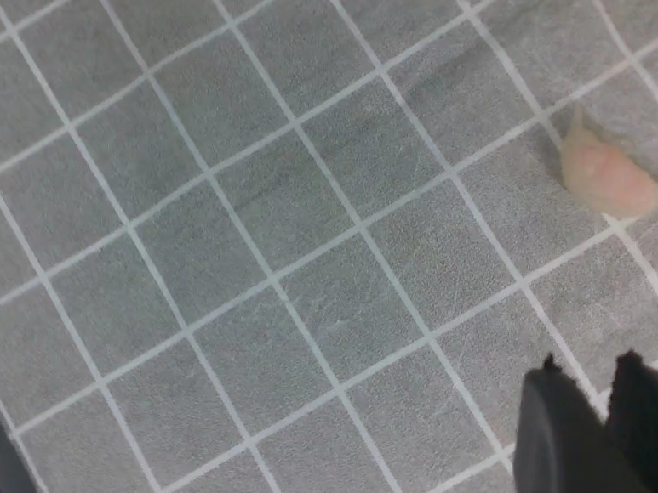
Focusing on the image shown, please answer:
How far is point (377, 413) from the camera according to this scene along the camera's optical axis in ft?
0.938

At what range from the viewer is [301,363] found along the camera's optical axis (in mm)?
289

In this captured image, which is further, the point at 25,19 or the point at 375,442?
the point at 25,19

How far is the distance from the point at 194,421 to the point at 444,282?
4.22 inches

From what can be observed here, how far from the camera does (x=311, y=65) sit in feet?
0.991

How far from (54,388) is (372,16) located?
0.190 meters

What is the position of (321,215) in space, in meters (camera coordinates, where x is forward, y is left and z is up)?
(0.293, 0.003, 0.012)

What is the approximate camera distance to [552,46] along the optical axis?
0.296m

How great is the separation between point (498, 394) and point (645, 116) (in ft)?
0.379

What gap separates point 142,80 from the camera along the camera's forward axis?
0.304 meters

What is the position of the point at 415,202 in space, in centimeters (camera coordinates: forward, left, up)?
(29.1, -3.2, 1.6)

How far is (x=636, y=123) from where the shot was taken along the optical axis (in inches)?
11.48

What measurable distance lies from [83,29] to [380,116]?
0.126m

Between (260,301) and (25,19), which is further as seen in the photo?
(25,19)

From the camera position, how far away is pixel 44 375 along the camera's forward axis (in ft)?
0.961

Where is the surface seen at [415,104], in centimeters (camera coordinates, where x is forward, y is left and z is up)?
(29.8, -3.3, 5.4)

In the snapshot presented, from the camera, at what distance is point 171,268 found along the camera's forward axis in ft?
0.970

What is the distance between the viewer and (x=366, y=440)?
0.285 meters

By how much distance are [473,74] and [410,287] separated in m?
0.085

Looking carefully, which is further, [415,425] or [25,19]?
[25,19]

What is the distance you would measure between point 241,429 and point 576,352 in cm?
12.5
